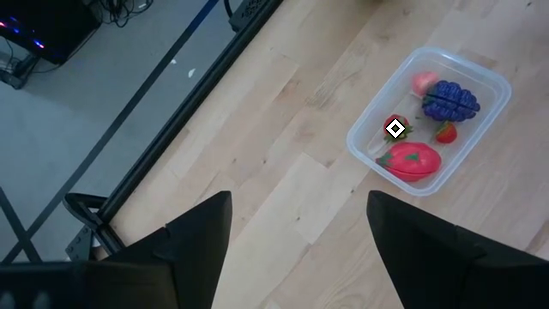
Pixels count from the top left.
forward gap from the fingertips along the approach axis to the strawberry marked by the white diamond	9.8 in
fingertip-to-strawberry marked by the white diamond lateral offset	5.5 in to the right
